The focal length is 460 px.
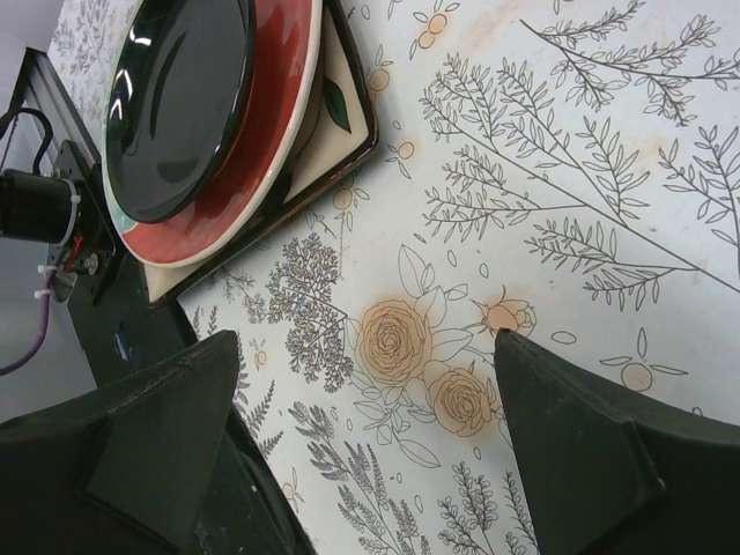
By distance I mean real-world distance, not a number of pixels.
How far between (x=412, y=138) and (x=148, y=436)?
0.167 m

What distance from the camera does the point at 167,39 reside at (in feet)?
0.871

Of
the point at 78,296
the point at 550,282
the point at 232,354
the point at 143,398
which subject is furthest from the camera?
the point at 78,296

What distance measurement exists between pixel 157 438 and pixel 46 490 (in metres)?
0.031

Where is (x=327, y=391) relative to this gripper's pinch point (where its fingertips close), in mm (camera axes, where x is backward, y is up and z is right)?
(-78, -35, -20)

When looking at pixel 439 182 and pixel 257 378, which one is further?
pixel 257 378

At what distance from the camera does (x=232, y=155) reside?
0.239 m

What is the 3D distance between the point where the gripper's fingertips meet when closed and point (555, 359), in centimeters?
6.0

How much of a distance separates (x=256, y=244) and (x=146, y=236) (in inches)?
2.92

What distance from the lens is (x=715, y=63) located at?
0.462ft

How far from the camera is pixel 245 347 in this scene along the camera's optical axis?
270 mm

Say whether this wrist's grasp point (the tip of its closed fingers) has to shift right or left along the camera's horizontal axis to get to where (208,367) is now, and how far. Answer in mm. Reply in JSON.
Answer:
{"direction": "left", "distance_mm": 42}

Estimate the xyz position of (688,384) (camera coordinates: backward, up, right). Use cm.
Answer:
(-13.8, -3.1, 9.8)

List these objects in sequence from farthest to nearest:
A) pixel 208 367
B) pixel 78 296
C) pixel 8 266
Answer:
pixel 8 266 > pixel 78 296 > pixel 208 367

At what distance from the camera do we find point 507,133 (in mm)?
181

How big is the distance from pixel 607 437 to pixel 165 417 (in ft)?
0.282

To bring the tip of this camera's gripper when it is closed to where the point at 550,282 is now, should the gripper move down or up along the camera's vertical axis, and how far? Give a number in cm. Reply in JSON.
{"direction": "up", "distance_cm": 1.9}

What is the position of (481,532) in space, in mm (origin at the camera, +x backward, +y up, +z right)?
(-174, -97, 43)

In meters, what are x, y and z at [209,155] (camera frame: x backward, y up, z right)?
(-0.218, 0.061, -0.077)

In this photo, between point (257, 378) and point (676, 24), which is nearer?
point (676, 24)

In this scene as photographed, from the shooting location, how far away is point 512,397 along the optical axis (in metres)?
0.130

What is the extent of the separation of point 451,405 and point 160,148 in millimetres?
212

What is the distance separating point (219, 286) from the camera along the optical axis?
292mm

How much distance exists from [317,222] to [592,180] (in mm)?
135

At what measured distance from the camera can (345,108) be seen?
0.214 metres

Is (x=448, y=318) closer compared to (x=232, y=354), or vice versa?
(x=232, y=354)

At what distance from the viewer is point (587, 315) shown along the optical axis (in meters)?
0.157
